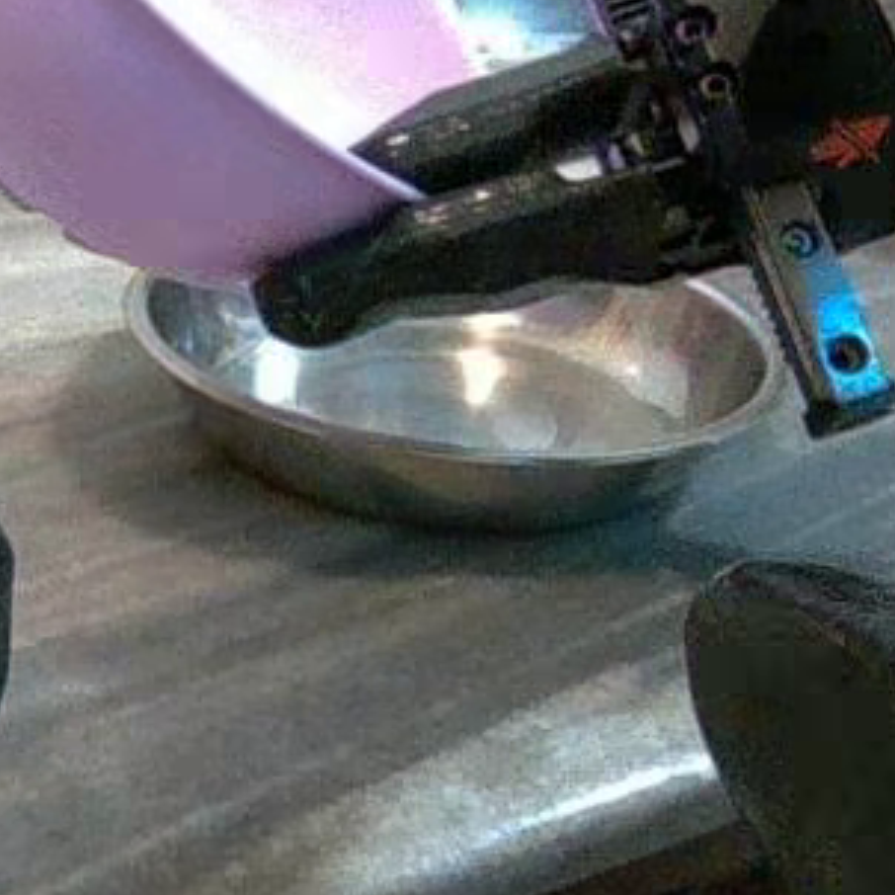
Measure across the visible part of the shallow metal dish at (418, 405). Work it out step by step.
True size ~ 12.2 cm
Endpoints: (192, 403), (764, 409)
Size in pixels = sqrt((764 - 192)**2 + (409 - 403)**2) = 572 px
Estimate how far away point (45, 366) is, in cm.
32.0
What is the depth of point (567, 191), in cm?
20.0
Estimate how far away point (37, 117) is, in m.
0.184
